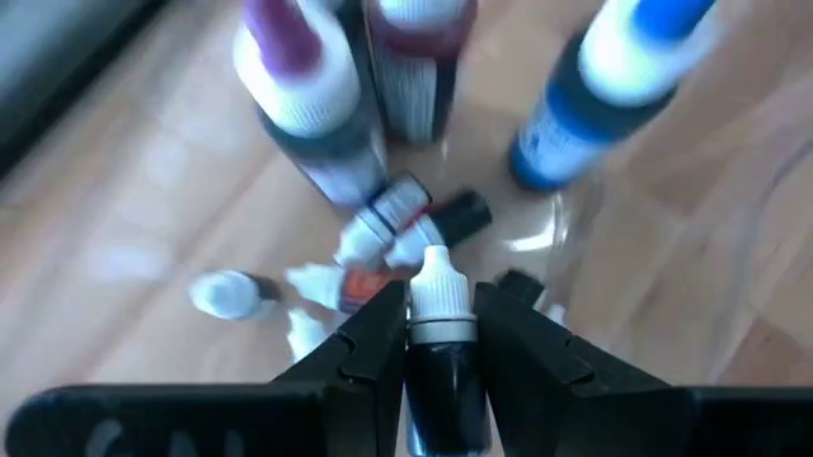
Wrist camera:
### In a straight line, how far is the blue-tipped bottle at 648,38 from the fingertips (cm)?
8.1

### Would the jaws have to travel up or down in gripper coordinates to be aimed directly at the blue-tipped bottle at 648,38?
up

